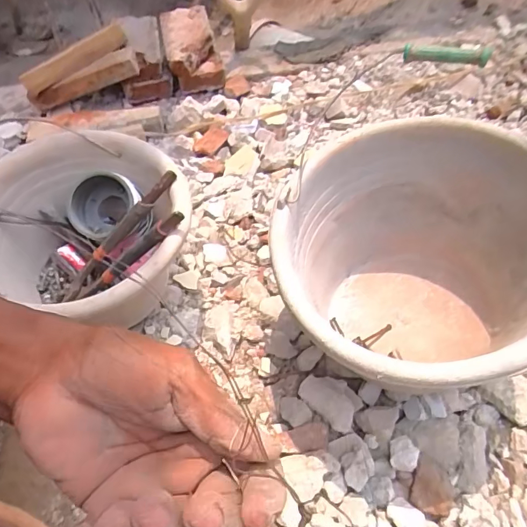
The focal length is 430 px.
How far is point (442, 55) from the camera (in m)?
0.427
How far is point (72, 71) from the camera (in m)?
0.807
